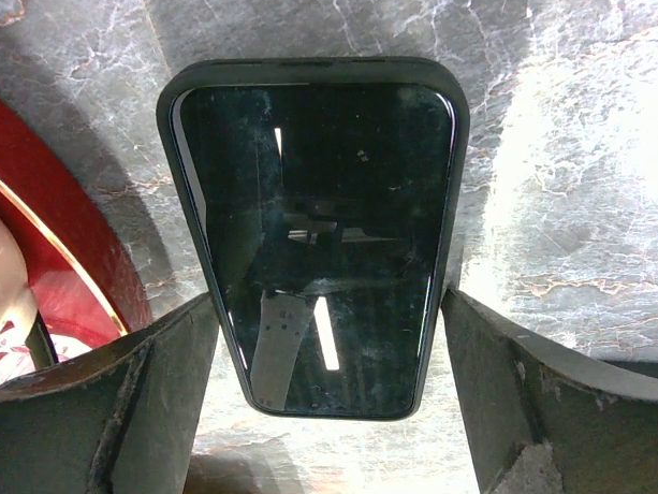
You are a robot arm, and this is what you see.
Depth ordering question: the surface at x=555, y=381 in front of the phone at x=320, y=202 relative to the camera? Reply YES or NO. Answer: YES
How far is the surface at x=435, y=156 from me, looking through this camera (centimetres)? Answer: 10.2 cm
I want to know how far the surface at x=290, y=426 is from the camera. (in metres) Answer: 0.221 m
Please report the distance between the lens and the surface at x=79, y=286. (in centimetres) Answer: 15.8 cm
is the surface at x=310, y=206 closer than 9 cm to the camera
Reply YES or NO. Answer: NO
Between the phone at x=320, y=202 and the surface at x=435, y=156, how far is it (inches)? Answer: 1.2 in
